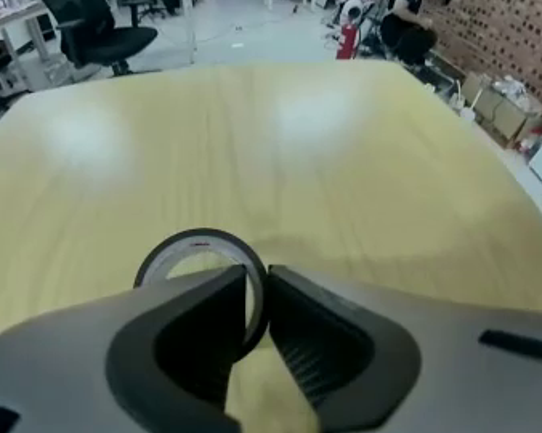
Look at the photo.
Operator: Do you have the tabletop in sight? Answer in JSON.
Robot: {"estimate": true}
